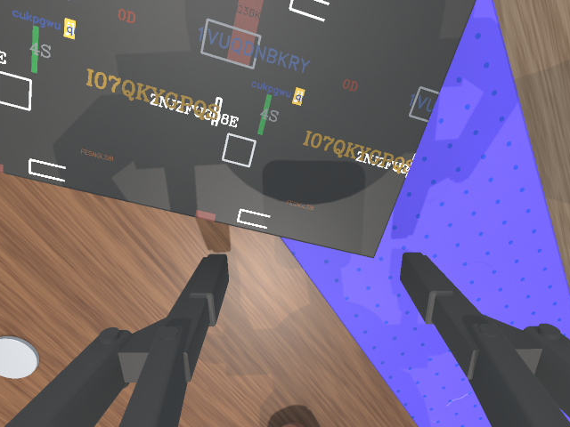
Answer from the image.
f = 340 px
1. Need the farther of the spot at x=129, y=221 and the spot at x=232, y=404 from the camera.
the spot at x=232, y=404
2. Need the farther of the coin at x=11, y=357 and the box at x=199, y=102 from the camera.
the coin
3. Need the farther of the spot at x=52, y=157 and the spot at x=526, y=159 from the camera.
the spot at x=526, y=159
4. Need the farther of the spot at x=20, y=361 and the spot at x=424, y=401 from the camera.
the spot at x=424, y=401
